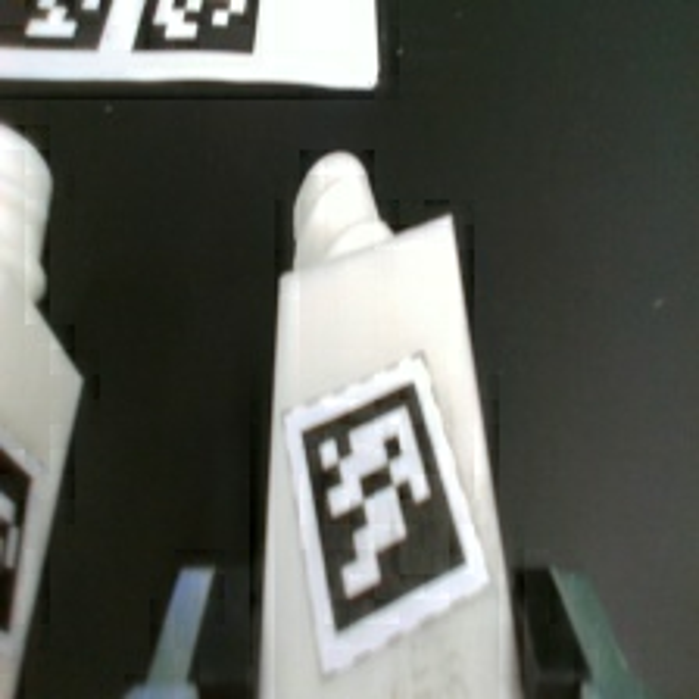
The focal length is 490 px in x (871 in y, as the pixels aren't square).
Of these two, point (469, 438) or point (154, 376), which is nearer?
point (469, 438)

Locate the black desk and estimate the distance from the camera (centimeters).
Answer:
(578, 157), 17.7 centimeters

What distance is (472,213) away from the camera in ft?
0.539

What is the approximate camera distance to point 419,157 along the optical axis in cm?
17.5

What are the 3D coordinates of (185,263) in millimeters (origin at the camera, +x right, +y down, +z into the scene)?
(-52, -14, 152)

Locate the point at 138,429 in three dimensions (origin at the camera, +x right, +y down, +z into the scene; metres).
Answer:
(-0.057, 0.013, 0.130)

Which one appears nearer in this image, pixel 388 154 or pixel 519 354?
pixel 519 354

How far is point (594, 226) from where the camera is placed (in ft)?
0.538

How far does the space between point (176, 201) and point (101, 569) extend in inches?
2.87

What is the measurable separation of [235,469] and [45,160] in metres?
0.101

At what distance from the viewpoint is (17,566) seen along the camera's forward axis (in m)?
0.107

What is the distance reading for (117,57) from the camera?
191 millimetres

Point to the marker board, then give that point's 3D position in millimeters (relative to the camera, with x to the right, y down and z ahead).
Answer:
[188, 32], at (-67, -70, 199)

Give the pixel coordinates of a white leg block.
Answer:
(369,438)

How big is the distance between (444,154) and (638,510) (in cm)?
8.9

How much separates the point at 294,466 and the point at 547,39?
17.7 centimetres

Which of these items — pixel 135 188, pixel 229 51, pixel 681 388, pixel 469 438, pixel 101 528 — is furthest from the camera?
pixel 229 51

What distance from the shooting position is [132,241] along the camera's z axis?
0.155 m

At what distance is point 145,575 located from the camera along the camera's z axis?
11.5 cm

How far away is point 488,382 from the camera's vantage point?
0.138m
